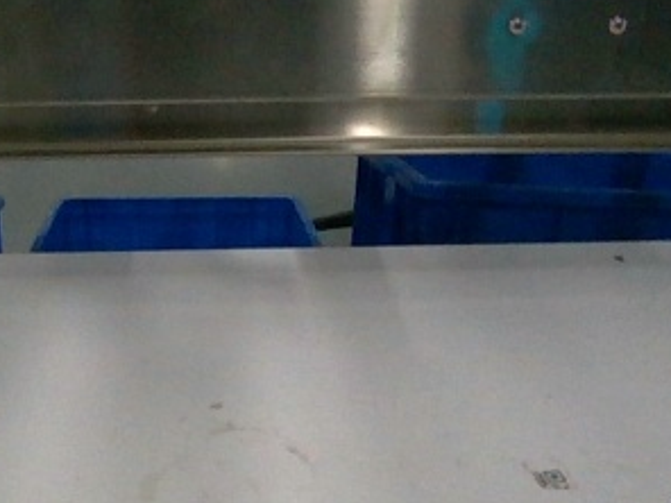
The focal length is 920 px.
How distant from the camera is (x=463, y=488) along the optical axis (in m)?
0.411

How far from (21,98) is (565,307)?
338 mm

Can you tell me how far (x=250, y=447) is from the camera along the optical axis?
1.395ft

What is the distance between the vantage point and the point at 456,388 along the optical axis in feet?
1.580

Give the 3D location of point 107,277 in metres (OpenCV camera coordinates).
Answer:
(-0.142, 0.016, 0.563)

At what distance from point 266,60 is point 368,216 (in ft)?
1.868

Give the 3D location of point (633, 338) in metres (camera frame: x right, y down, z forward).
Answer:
(0.164, 0.050, 0.537)

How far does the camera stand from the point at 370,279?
1.904ft

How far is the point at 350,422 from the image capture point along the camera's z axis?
1.469 ft

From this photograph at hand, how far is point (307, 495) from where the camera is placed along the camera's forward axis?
399 mm

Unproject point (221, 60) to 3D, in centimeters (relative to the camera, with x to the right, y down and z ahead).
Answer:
(-6.5, -10.6, 51.6)

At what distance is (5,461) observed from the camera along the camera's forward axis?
0.403 metres

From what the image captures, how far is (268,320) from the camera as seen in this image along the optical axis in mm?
529

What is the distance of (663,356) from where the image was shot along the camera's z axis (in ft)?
1.712
